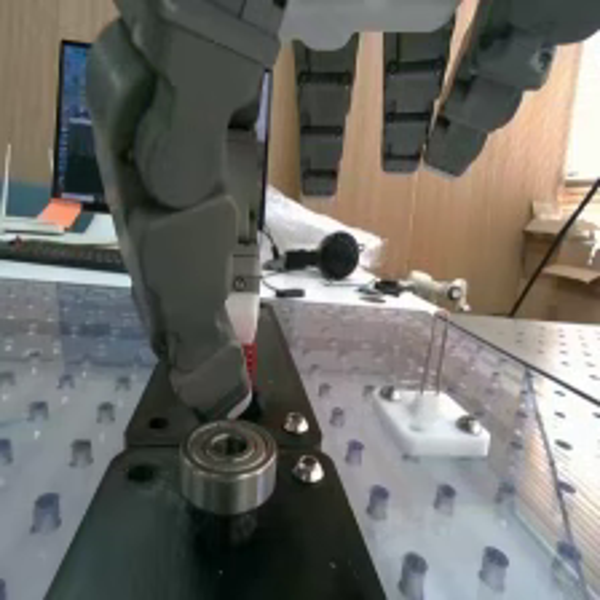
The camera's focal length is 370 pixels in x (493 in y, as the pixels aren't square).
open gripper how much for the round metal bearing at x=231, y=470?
That'd be about 0.022 metres.
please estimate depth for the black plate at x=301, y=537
The camera is 0.091 metres from the black plate at x=301, y=537.
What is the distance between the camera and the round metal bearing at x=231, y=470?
I'd estimate 0.083 metres.
